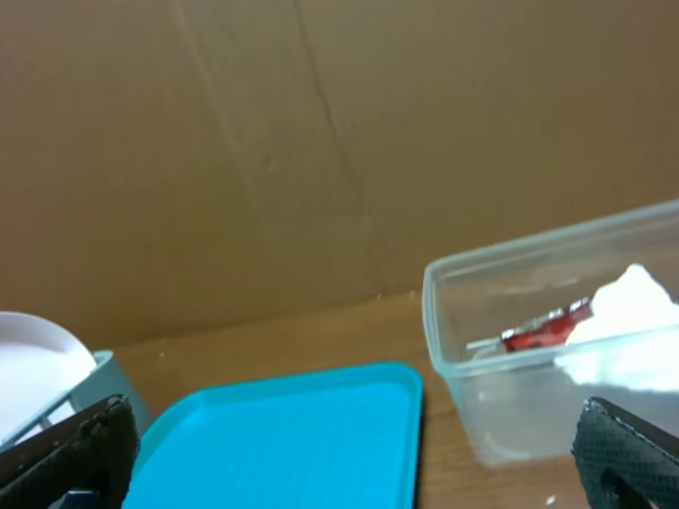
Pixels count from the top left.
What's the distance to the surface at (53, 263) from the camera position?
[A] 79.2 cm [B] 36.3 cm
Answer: [A] 79.2 cm
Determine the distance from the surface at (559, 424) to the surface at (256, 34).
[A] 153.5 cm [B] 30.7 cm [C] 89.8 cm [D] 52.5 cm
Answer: [D] 52.5 cm
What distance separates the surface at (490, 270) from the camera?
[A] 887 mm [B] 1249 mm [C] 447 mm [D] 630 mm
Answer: [C] 447 mm
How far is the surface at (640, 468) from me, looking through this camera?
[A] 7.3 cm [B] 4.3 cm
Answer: [A] 7.3 cm
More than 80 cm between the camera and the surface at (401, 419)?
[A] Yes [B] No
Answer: [B] No
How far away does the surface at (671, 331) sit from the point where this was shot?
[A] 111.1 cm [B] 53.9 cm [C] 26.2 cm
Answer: [C] 26.2 cm
